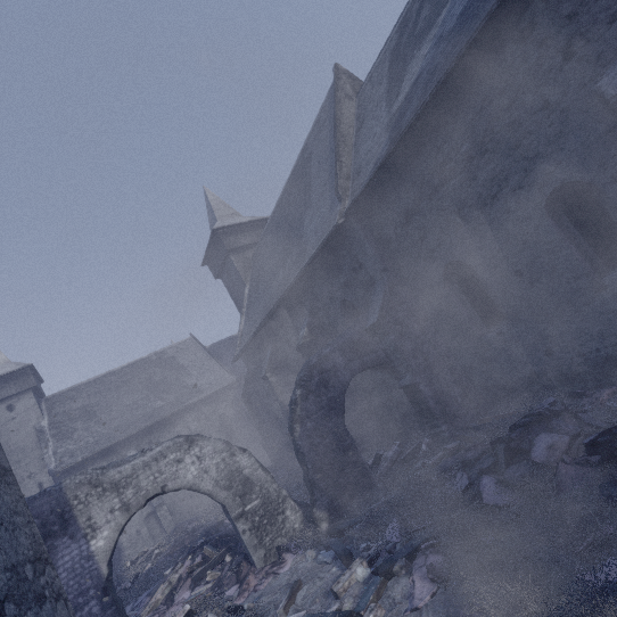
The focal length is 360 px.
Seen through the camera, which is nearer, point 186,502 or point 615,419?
point 615,419

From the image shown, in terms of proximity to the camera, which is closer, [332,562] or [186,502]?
[332,562]

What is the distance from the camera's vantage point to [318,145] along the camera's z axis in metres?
15.4

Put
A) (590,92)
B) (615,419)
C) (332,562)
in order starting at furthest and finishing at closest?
1. (332,562)
2. (590,92)
3. (615,419)

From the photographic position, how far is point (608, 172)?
6.63 metres

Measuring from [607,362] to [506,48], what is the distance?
6.52 metres

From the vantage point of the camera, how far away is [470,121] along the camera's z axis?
26.6ft

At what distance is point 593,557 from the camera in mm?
3670

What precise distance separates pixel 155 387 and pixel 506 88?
28.5 m

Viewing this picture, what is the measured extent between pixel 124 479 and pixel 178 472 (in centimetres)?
122

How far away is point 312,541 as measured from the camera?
8.18 m

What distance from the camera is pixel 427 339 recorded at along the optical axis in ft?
34.2

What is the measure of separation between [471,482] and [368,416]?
720cm

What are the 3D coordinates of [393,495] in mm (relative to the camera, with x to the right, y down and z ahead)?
(1943, 4313, 8149)

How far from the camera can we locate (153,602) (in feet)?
34.0

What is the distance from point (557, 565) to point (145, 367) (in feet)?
103

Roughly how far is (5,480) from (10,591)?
1.37 metres

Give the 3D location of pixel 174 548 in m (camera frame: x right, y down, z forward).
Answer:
(-5.75, 10.31, 15.01)

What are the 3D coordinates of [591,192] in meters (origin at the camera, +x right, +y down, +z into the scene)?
(5.33, -2.16, 7.07)

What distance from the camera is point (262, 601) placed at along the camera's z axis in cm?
661

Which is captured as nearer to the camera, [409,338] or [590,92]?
[590,92]

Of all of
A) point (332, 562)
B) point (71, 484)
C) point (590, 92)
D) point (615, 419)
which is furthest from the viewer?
point (71, 484)

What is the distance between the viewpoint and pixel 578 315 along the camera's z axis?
7678mm
